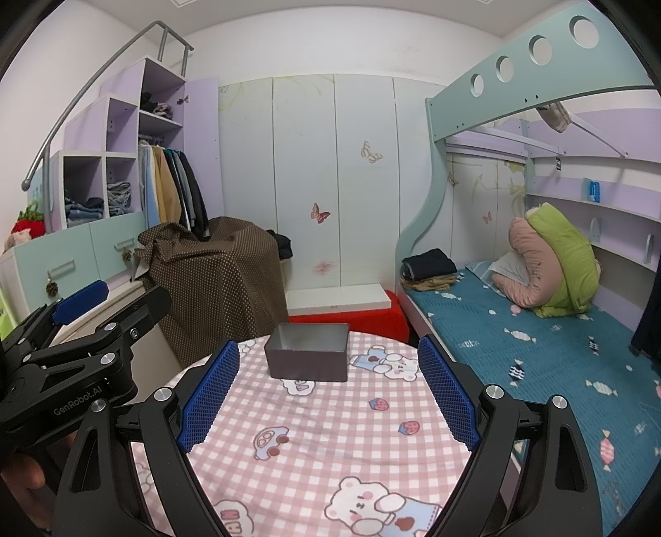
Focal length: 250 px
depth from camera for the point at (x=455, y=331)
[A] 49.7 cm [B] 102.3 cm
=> B
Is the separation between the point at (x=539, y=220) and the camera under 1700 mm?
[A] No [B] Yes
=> B
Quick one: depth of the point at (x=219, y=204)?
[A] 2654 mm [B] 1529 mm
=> B
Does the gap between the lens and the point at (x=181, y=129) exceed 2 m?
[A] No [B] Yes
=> A
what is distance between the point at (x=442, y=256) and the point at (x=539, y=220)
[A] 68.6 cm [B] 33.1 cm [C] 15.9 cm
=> A
